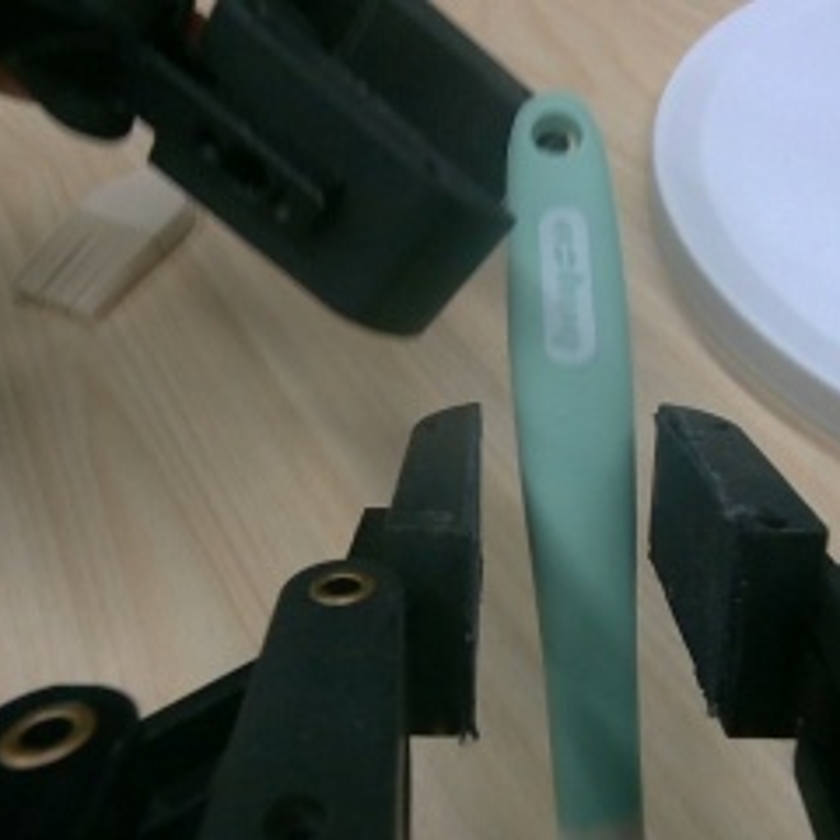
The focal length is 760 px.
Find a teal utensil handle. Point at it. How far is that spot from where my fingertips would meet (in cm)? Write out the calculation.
Where the fingertips would meet: pixel (562, 463), depth ≈ 11.2 cm
Teal utensil handle: pixel (568, 435), depth ≈ 8.8 cm
Forward = object depth − fingertip depth = 8.8 − 11.2 = -2.4 cm
Right of the fingertips ≈ -0.1 cm
Down from the fingertips ≈ -0.5 cm
Straight-line distance = √(forward² + right² + down²) = √((-2.4)² + (-0.1)² + (-0.5)²) = 2.5 cm
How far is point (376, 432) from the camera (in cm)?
17.4
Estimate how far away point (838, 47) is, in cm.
22.7
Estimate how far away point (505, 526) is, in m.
0.157
